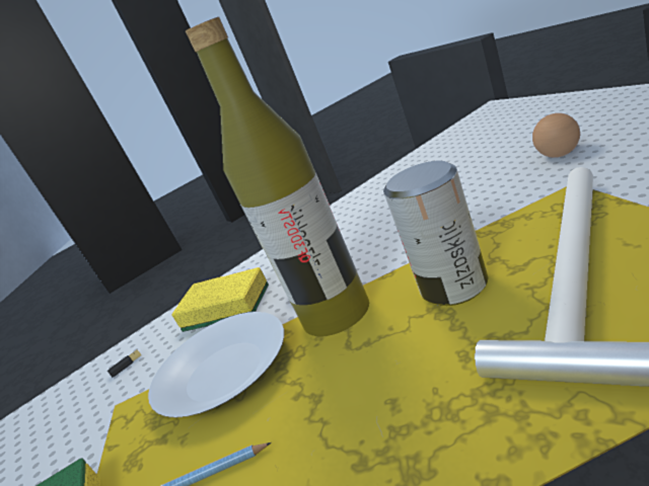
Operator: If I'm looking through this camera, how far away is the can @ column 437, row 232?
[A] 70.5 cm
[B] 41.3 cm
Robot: [B] 41.3 cm
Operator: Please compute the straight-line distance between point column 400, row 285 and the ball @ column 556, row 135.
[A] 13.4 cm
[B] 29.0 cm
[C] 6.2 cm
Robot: [B] 29.0 cm
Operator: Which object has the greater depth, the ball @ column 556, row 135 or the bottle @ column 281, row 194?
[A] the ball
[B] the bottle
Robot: [A] the ball
